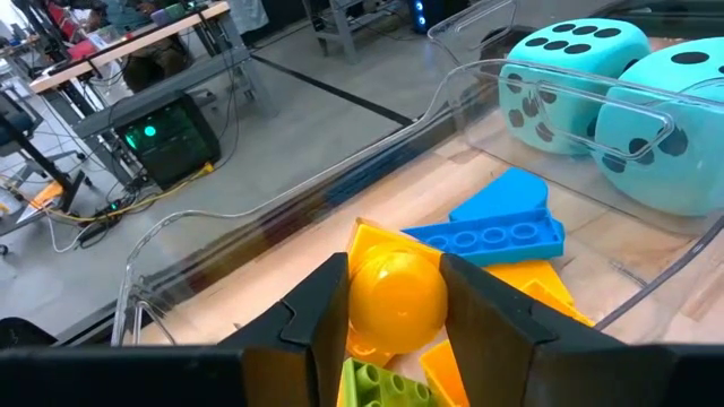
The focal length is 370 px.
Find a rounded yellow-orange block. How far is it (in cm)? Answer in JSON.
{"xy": [398, 289], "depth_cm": 9.3}
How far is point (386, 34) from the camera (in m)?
3.836
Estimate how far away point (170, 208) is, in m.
2.396
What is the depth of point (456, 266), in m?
0.094
